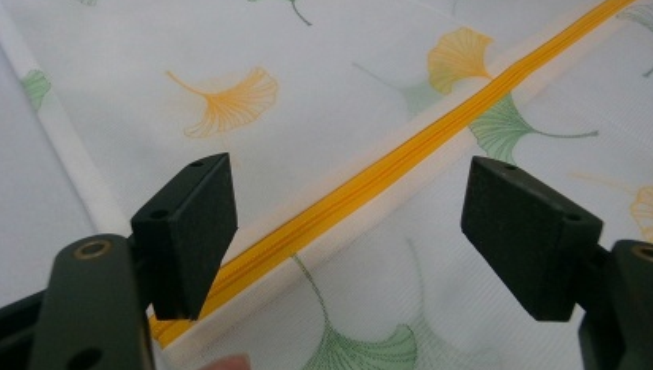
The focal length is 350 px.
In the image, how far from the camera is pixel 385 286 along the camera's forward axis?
12.5 centimetres

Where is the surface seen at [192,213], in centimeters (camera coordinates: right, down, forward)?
(-3.1, 0.7, 7.9)

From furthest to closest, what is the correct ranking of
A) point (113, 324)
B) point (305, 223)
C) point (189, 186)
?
point (305, 223) → point (189, 186) → point (113, 324)

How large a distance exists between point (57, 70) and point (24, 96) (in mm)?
20

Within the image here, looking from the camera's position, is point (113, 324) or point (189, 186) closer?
point (113, 324)

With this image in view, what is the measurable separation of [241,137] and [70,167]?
73mm

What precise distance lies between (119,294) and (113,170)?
103 millimetres

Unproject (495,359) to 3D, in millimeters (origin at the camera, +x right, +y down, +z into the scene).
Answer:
(57, 59, 114)

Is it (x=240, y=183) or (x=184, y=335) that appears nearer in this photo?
(x=184, y=335)

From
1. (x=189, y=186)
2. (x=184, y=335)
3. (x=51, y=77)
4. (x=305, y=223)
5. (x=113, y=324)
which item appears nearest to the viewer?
(x=113, y=324)

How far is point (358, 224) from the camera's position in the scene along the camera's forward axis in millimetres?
136

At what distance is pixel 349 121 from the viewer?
0.163 m

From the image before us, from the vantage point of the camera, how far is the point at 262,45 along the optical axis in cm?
19.0

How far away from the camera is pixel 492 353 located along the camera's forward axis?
0.115 m

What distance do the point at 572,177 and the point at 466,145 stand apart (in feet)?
0.157

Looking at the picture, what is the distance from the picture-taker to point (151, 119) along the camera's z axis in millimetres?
160

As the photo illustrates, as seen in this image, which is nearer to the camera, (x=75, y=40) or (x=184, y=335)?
(x=184, y=335)

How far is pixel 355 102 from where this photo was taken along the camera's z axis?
6.68 inches

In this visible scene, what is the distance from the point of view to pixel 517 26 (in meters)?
0.204

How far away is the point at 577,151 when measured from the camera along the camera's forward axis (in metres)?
0.159

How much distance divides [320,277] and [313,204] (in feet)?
0.098

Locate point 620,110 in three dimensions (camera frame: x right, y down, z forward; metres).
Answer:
(0.149, -0.038, 0.173)

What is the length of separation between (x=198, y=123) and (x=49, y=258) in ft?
0.255
